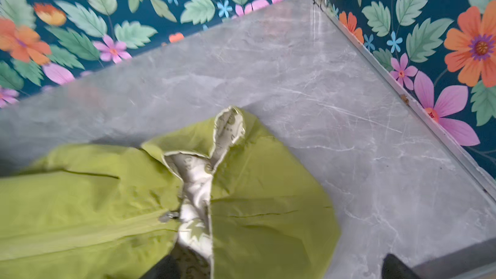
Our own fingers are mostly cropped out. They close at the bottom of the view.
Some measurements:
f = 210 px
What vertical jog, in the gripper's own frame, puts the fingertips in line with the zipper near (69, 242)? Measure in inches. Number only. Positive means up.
-3.9
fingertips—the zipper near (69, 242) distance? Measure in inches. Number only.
10.3
